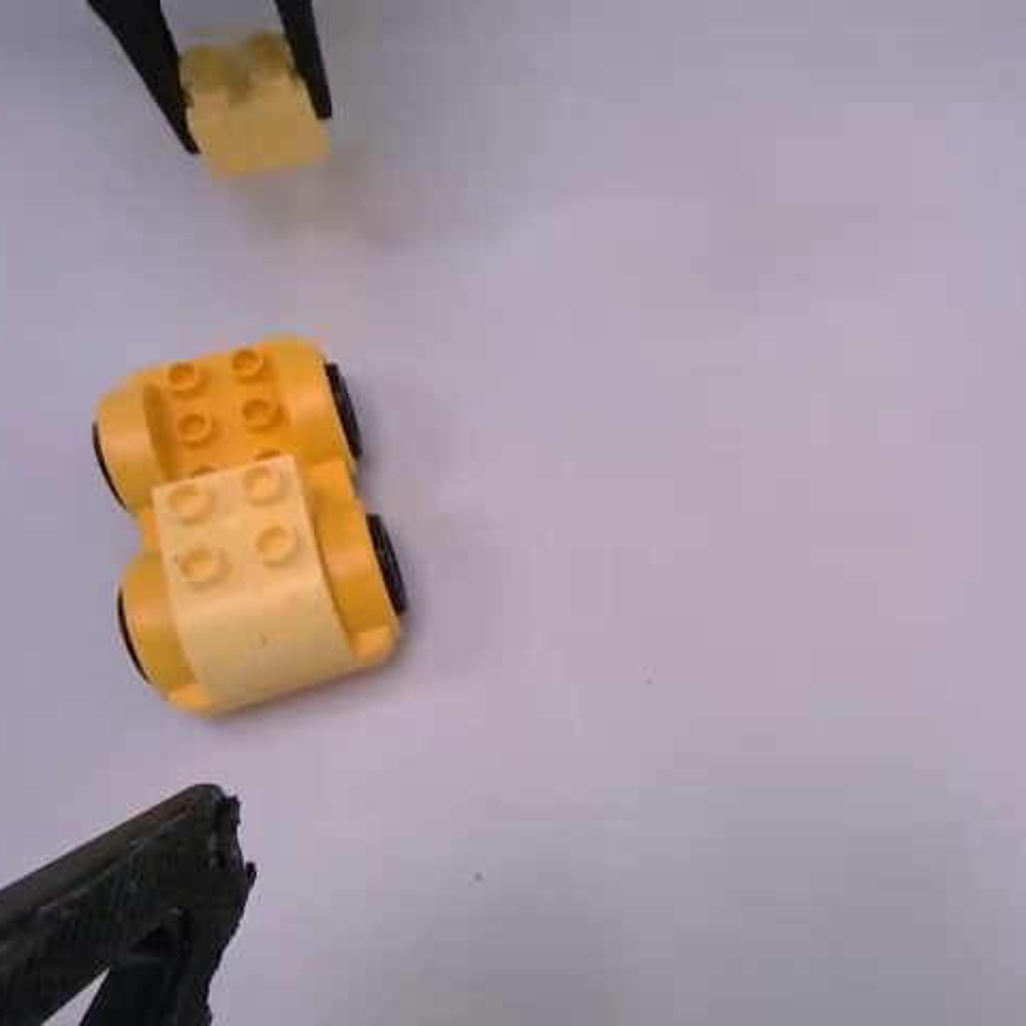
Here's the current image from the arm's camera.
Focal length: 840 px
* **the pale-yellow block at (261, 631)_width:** 0.031m
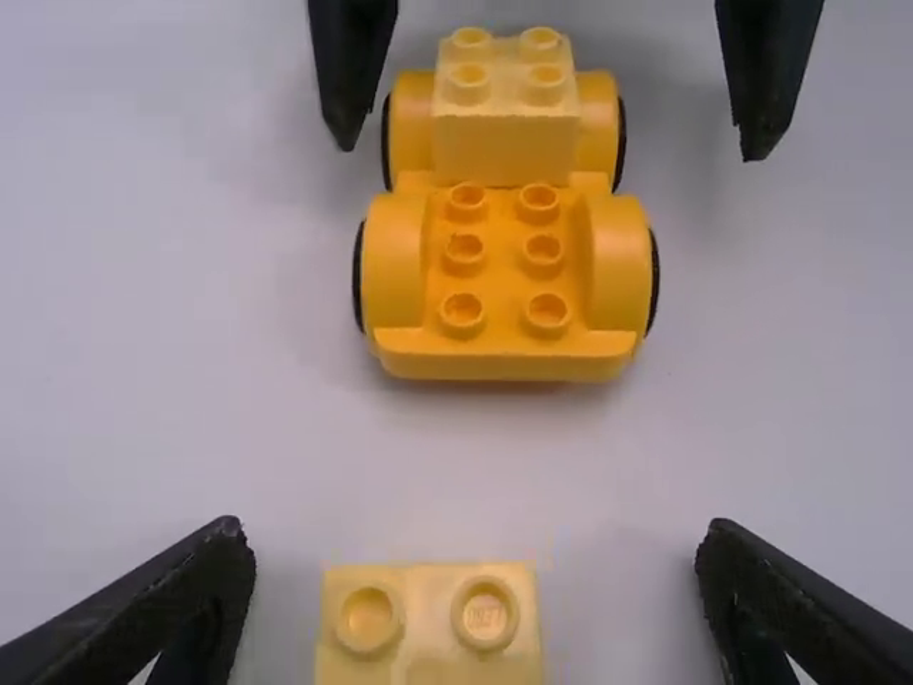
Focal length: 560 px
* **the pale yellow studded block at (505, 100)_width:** 0.032m
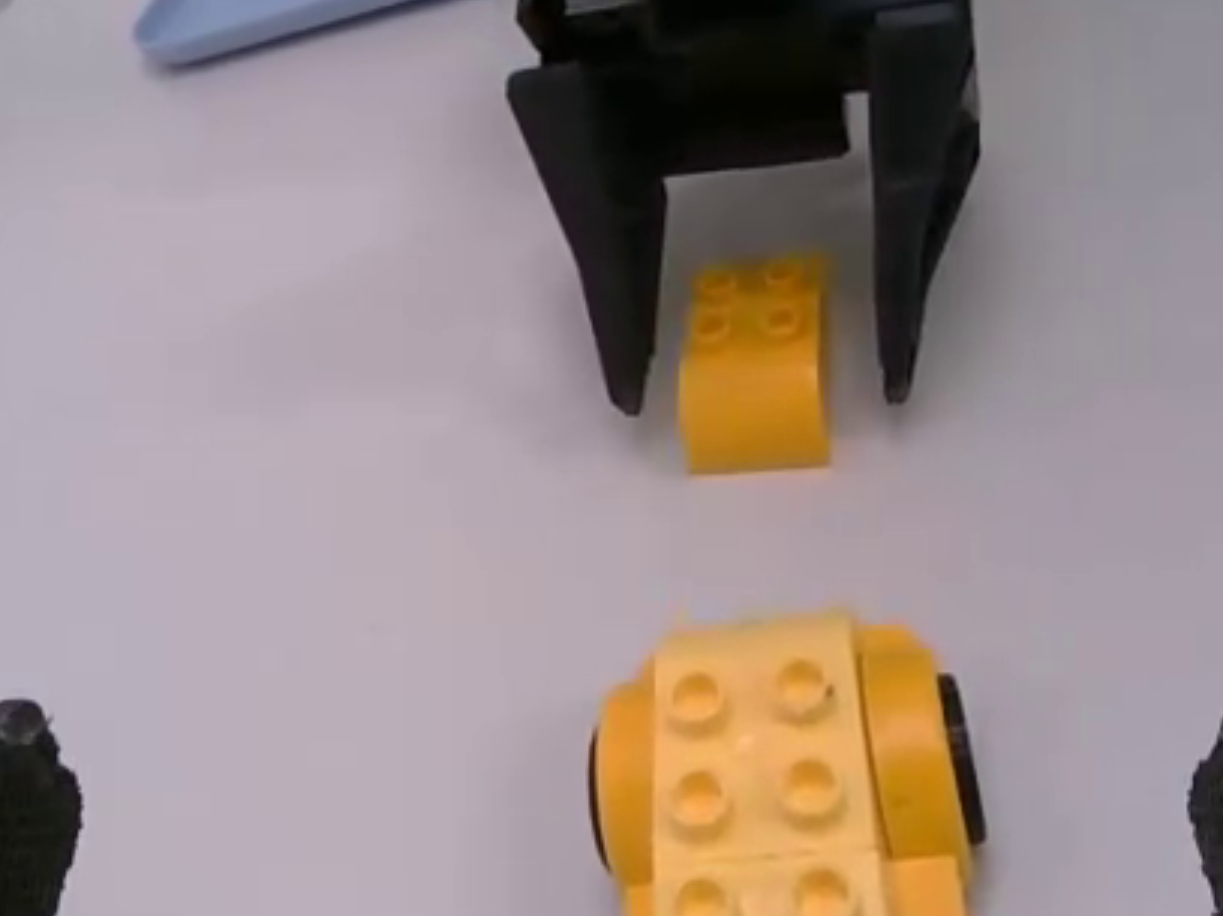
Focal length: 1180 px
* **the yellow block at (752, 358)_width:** 0.030m
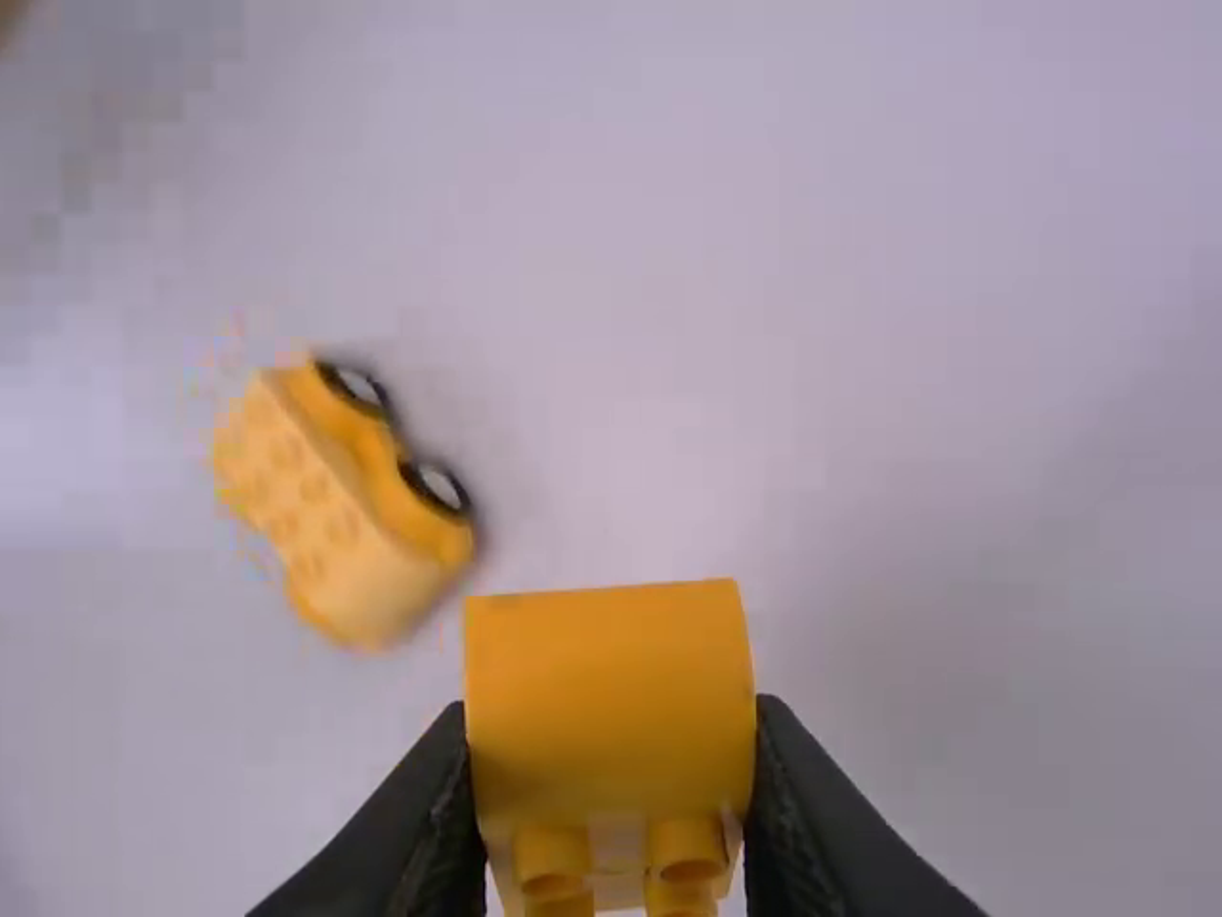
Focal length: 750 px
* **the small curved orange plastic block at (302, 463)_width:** 0.048m
